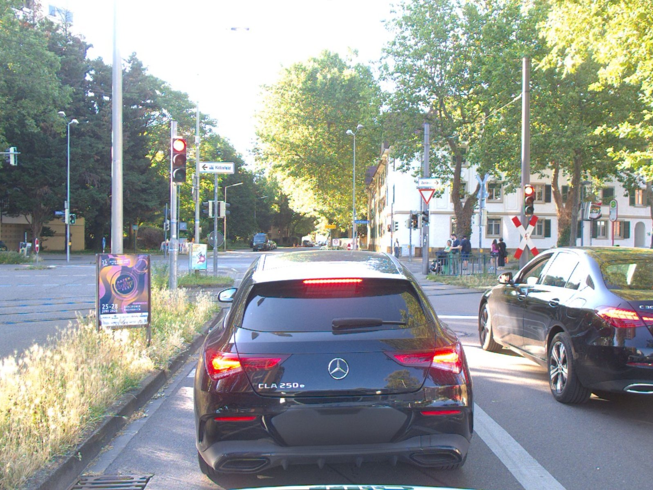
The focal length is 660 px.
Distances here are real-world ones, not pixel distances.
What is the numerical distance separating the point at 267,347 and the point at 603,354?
3.35 meters

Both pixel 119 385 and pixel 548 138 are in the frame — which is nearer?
pixel 119 385

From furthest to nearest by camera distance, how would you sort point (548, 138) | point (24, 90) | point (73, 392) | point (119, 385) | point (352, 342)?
point (24, 90)
point (548, 138)
point (119, 385)
point (73, 392)
point (352, 342)

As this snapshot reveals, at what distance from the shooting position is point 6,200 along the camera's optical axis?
57.9 metres

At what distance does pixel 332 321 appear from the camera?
151 inches

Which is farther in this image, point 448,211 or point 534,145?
point 448,211

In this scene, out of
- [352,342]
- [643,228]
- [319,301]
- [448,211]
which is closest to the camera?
[352,342]

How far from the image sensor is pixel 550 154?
34972 mm

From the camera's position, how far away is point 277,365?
3.62 m

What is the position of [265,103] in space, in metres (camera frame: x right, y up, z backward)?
(-6.03, 13.22, -64.85)

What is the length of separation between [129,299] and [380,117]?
123 feet

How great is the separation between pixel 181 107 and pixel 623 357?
2510 inches

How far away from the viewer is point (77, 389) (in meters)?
5.33

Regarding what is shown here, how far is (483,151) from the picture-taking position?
36.2 m

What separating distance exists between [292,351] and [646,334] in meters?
3.25

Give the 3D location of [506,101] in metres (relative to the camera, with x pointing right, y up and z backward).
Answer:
(9.62, 7.29, -35.14)

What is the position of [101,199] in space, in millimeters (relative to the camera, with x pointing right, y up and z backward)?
(-18784, 3656, -55003)

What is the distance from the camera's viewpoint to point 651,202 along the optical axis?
50815mm

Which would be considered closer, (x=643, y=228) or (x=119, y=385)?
(x=119, y=385)

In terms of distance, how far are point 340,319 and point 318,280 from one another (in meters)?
0.32

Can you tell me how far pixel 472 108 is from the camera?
43.8m

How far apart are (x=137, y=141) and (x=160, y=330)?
5446 cm

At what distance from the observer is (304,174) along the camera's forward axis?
69769 millimetres
